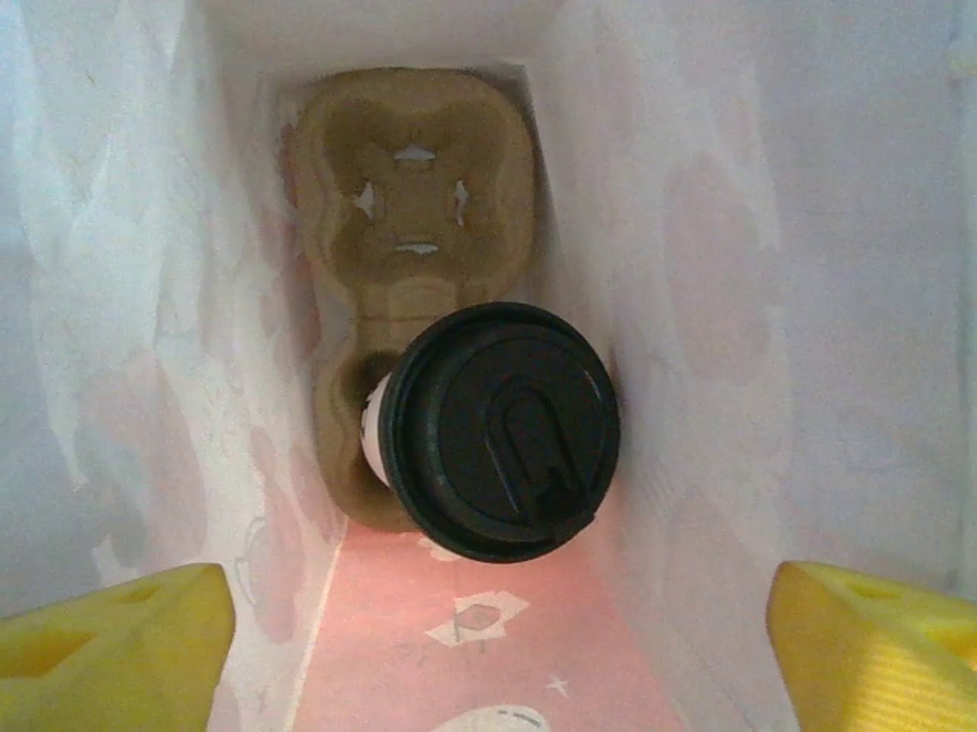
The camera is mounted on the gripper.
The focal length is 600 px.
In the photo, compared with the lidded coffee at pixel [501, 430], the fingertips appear lower.
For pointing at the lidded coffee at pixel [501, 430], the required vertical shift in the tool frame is down.
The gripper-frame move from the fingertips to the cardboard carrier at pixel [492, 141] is 0.2 centimeters to the left, 4.6 centimeters up and 22.5 centimeters forward.
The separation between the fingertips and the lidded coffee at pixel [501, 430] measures 9.4 centimeters.
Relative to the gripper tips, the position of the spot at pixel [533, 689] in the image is lower.
